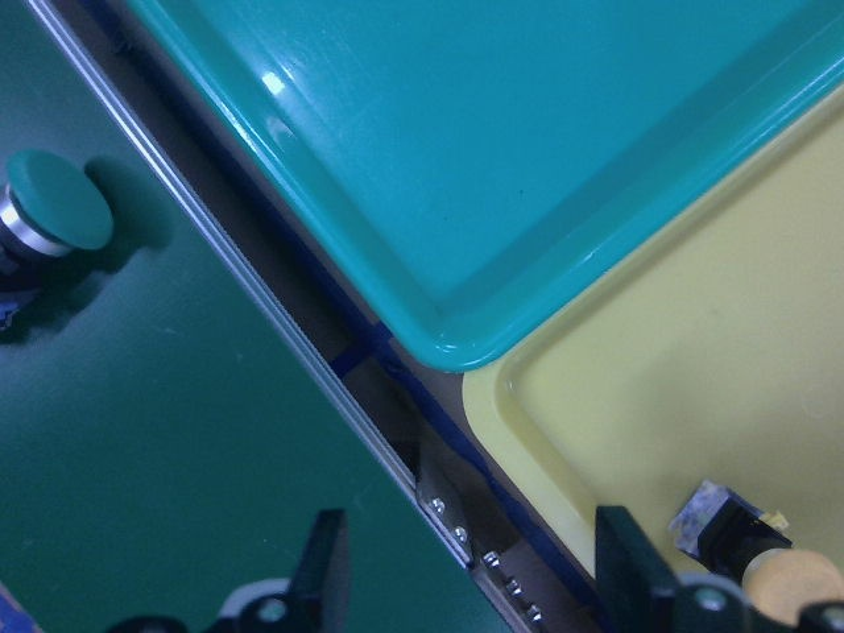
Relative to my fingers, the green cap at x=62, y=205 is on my left.
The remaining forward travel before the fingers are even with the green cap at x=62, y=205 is 0.062 m.
